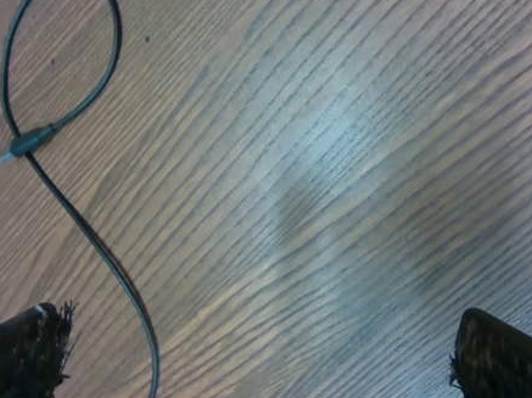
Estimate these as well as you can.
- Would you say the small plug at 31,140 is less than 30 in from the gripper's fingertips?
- yep
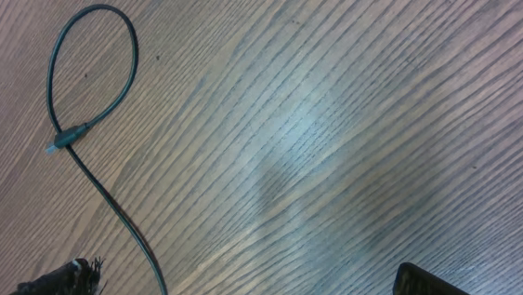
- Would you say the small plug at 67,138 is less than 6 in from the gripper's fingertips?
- nope
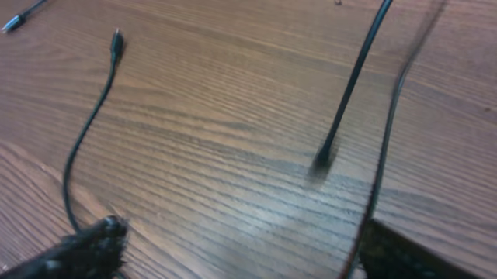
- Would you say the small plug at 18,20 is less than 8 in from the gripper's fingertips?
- nope
